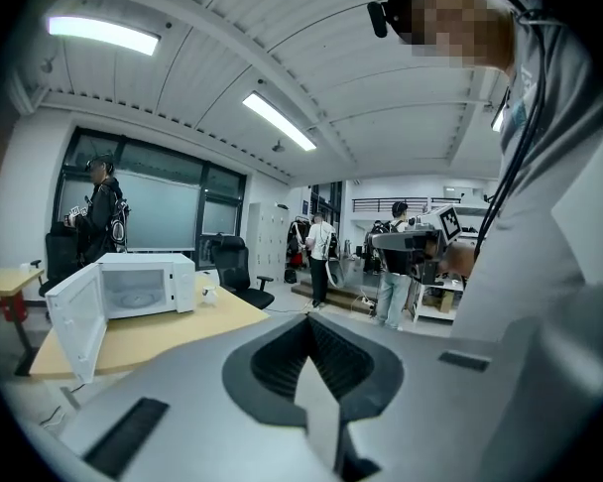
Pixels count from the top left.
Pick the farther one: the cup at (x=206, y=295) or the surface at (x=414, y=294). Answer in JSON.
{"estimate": "surface at (x=414, y=294)"}
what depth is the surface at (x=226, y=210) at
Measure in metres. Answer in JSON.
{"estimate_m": 3.203}
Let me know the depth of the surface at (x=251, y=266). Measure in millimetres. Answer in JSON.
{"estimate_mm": 3184}
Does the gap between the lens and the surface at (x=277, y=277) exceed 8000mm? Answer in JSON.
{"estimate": false}
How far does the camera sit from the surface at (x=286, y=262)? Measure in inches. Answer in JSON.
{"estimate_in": 165.7}
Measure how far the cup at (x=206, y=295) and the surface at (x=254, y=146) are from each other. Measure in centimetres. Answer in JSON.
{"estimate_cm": 294.4}
